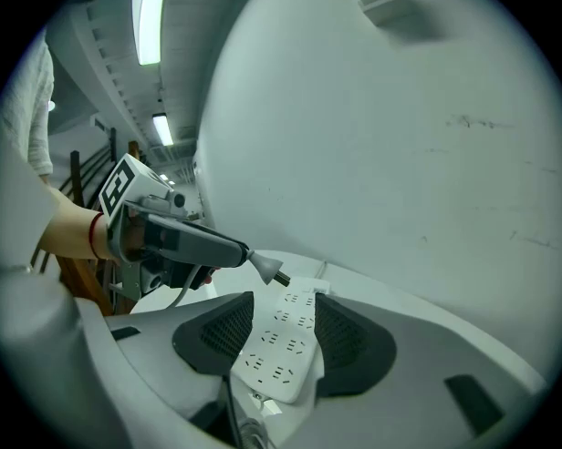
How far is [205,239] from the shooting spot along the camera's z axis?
0.376 ft

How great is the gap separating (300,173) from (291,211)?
142 millimetres

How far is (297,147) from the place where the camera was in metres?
0.36

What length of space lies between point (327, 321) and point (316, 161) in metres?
0.34

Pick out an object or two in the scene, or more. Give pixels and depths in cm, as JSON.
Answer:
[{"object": "plug", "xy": [267, 269], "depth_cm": 13.1}]

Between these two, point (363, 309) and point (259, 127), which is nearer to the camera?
point (363, 309)

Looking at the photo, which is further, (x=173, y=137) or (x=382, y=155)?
(x=173, y=137)

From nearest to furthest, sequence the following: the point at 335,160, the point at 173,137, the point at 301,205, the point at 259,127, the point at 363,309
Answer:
the point at 363,309 → the point at 335,160 → the point at 301,205 → the point at 259,127 → the point at 173,137

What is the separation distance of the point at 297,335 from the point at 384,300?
0.19 meters

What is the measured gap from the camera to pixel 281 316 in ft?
0.69

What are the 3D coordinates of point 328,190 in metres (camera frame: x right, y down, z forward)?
(0.120, -0.085, 0.327)

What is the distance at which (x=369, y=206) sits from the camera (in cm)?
25.2

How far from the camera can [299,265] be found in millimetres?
402

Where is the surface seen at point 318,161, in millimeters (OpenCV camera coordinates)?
(96, -160, 323)

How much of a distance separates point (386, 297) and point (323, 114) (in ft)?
1.42

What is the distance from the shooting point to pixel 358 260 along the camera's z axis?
1.013ft

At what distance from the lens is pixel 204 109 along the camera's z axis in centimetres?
128.8

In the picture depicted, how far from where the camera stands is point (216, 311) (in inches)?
2.58
